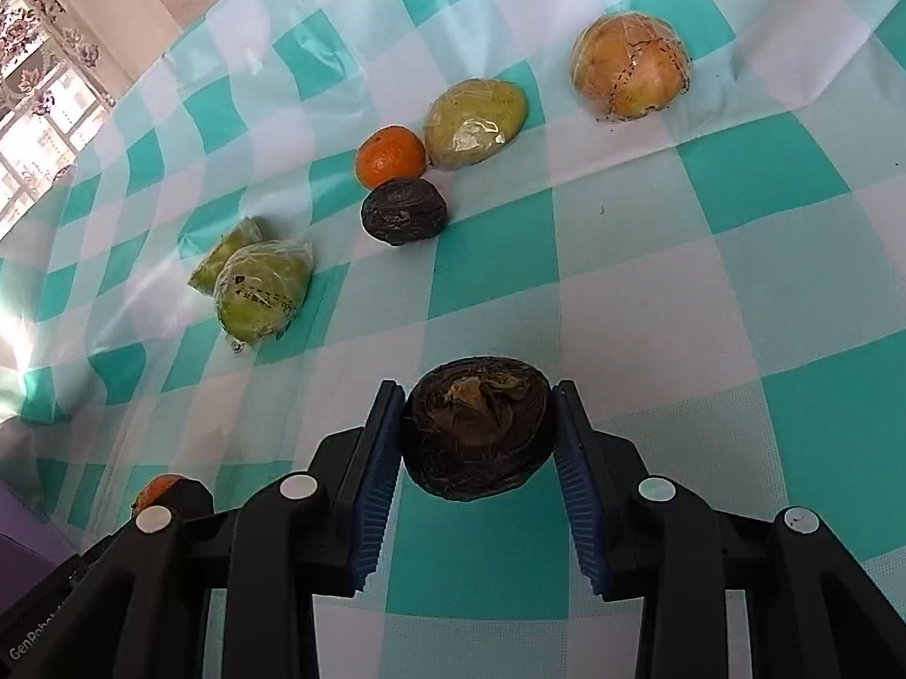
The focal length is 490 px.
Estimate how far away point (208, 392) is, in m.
0.248
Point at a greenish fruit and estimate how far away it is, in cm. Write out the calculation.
Location: (474, 120)
Endpoints: (424, 137), (527, 103)
Span in pixels = sqrt((527 - 424)**2 + (137 - 103)**2) = 108 px
Actual span ~ 6.0 cm
Depth = focal length * actual span / span in pixels = 490 * 6.0 / 108 = 27.2 cm
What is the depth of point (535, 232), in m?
0.198
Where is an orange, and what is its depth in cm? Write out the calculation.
Location: (391, 152)
Endpoints: (354, 163), (424, 147)
Span in pixels = sqrt((424 - 354)**2 + (163 - 147)**2) = 72 px
Actual span ~ 4.1 cm
Depth = focal length * actual span / span in pixels = 490 * 4.1 / 72 = 27.9 cm
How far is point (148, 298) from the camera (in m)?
0.319
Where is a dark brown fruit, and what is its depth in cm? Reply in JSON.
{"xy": [479, 428], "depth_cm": 10.6}
